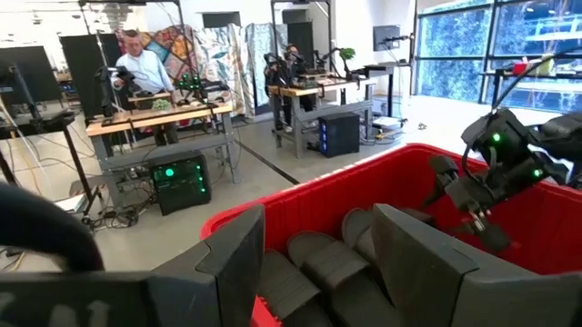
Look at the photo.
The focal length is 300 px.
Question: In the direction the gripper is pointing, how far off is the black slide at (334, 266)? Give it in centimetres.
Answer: Approximately 28.7 centimetres.

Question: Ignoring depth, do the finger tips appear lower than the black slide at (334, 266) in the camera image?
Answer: No.

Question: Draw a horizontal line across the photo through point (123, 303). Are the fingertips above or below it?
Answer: Above.

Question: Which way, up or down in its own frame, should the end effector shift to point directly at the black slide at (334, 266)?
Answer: Down.

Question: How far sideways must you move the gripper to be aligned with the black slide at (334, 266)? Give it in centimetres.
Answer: Right: 5.4 centimetres.

